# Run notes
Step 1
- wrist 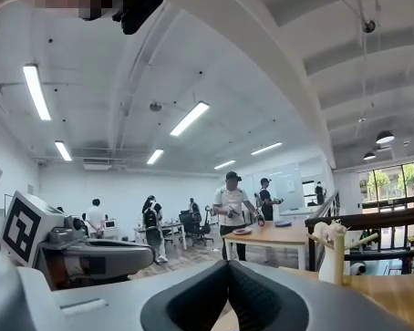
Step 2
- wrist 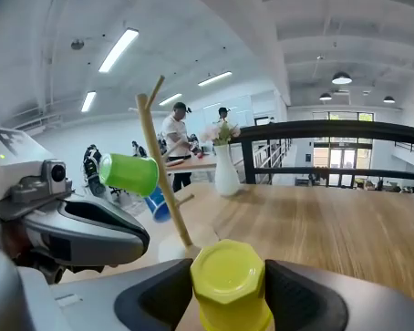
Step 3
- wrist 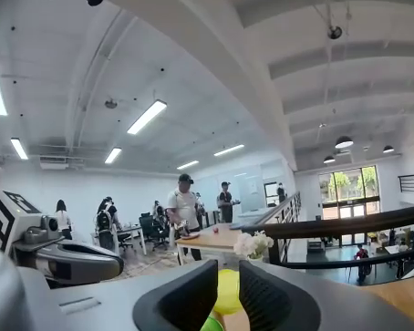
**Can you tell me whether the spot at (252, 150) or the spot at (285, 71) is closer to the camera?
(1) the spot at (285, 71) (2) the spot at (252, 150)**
(1) the spot at (285, 71)

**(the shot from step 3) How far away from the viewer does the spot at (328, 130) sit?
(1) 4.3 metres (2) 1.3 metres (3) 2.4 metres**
(1) 4.3 metres

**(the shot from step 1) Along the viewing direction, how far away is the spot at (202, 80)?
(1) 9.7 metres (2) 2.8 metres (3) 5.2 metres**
(2) 2.8 metres

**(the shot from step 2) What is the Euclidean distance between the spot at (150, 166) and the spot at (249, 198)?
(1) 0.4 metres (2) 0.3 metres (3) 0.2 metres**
(1) 0.4 metres

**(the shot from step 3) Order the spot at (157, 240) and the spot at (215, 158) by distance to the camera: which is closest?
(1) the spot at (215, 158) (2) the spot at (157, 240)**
(2) the spot at (157, 240)

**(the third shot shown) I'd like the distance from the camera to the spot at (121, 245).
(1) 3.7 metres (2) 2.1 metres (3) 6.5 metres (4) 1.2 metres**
(1) 3.7 metres

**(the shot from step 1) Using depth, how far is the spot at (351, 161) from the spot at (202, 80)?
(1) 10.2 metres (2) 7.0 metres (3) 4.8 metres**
(2) 7.0 metres

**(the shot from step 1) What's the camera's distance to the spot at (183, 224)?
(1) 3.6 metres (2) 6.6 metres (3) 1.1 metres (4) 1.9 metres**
(1) 3.6 metres

